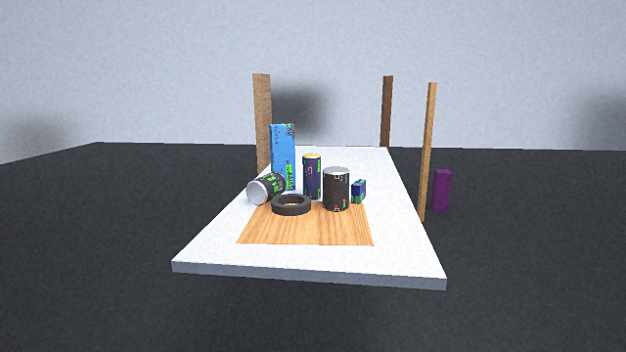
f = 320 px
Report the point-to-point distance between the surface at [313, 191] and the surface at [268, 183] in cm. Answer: 13.3 centimeters.
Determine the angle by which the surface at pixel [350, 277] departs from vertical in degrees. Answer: 1 degree.
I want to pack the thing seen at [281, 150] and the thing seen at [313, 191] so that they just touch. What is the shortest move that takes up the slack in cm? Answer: 6.5 centimeters.
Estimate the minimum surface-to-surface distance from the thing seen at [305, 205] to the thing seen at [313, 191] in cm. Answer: 2.0 centimeters.
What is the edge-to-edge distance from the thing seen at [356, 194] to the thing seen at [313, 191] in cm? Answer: 9.6 centimeters.
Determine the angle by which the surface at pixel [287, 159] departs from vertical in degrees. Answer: 0 degrees.
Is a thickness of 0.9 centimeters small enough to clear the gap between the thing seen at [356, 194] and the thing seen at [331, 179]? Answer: Yes.
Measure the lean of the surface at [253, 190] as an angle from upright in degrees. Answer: 0 degrees.
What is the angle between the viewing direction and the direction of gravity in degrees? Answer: 74 degrees.
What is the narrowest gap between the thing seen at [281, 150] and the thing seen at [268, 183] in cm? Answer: 1.1 centimeters.
